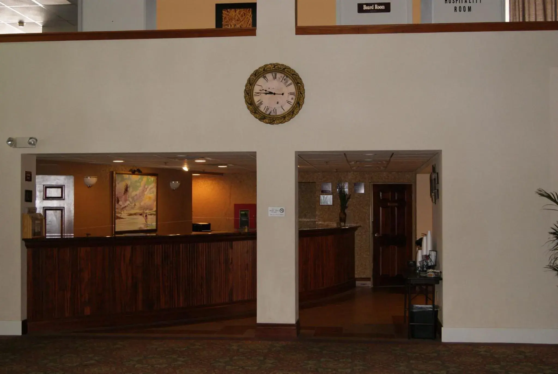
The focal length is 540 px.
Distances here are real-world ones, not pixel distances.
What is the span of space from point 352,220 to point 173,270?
4668 millimetres

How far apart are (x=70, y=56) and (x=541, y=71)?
5481 millimetres

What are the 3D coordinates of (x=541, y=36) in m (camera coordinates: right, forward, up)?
(2.93, 6.03, 1.68)

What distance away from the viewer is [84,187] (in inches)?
383

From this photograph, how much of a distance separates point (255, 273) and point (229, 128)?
8.79ft

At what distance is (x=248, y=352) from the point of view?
572 cm

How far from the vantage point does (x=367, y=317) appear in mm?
7777

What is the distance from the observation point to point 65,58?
6.55 meters

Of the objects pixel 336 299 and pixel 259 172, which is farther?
pixel 336 299

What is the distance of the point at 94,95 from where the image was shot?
6516 mm

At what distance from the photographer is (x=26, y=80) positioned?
259 inches

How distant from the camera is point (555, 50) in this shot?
6.02 metres

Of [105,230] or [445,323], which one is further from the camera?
[105,230]

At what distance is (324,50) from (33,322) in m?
4.83

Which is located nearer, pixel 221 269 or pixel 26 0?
pixel 221 269

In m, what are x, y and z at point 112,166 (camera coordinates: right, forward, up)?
(-3.14, 10.18, 0.38)

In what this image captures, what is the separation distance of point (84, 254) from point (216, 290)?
1926 millimetres

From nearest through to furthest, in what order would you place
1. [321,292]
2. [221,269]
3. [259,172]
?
[259,172], [221,269], [321,292]

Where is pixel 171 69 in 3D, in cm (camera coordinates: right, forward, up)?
(-128, 645, 139)

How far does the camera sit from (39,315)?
6.73 m

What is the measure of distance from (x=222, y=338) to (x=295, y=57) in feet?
11.2

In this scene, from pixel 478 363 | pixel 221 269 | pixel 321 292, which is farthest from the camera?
pixel 321 292

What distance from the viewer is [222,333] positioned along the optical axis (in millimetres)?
6762
